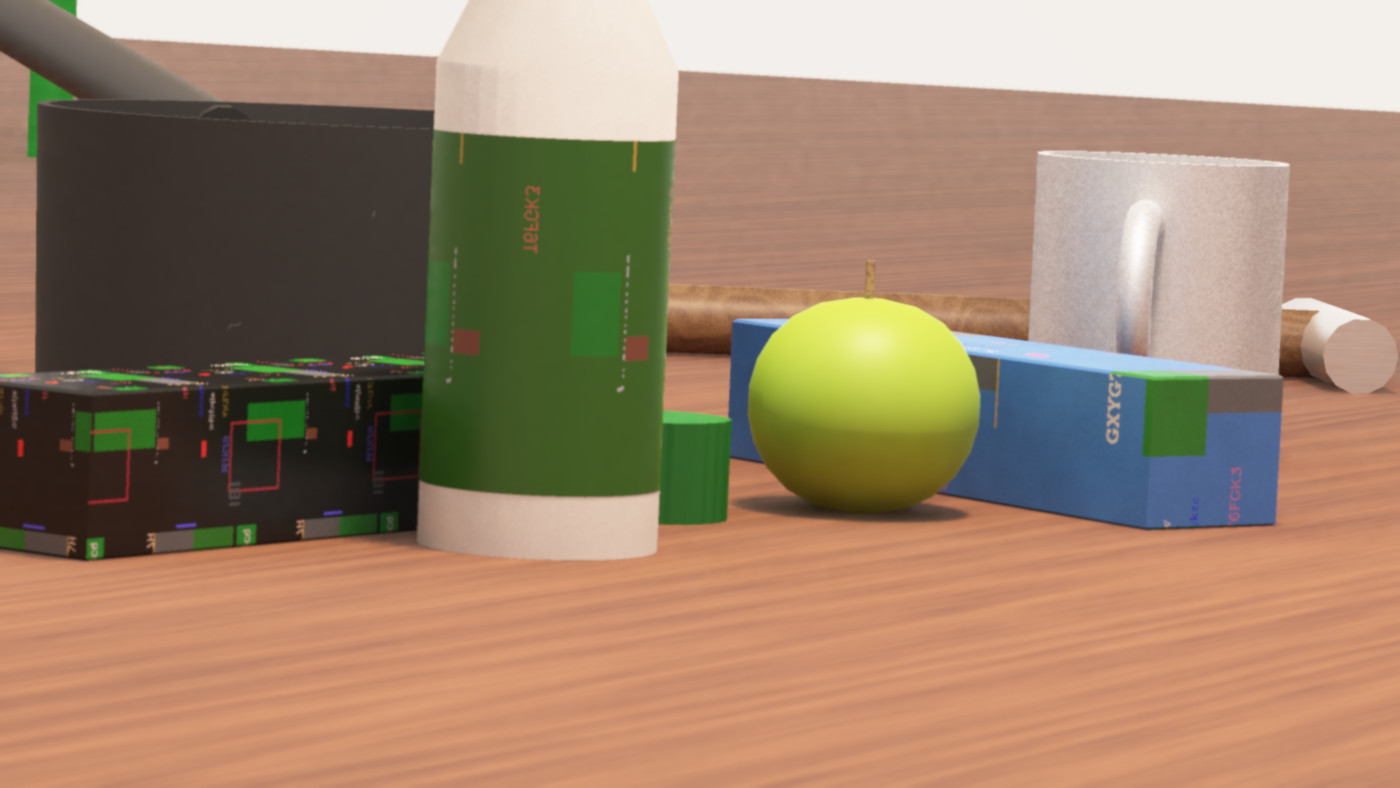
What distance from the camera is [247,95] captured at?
4.831 meters

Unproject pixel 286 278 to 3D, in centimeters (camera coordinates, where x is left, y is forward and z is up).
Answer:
(10.9, 140.7, 3.0)

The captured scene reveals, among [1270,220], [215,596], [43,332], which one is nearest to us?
[215,596]

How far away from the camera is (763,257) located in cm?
258.2

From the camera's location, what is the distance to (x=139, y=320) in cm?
142.3

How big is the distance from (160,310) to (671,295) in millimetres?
514

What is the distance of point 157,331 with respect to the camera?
1.419m

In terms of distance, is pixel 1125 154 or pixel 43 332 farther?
pixel 1125 154

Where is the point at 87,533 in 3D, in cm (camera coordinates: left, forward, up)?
(13.9, 121.3, -3.2)

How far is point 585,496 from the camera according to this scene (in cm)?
126.1

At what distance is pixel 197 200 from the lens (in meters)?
1.411

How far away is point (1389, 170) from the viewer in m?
4.218

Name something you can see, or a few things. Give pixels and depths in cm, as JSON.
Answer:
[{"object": "box", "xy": [209, 455], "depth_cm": 124.4}]

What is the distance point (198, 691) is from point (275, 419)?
253 millimetres

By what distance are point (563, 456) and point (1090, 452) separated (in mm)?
200

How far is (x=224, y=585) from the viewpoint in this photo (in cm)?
118.2

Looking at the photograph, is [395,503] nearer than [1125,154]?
Yes

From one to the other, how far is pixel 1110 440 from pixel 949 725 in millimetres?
392
